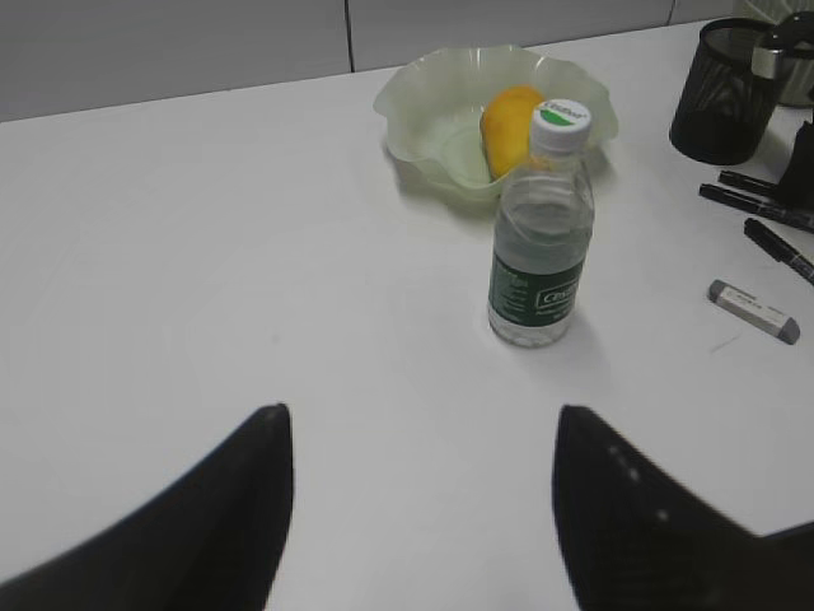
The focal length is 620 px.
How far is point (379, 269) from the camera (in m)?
0.488
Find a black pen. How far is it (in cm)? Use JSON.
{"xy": [784, 253], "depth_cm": 48.5}
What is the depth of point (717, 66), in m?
0.522
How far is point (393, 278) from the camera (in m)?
0.482
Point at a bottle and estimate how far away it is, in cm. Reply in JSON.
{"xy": [543, 228], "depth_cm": 35.7}
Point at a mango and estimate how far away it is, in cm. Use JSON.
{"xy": [506, 115], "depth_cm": 53.9}
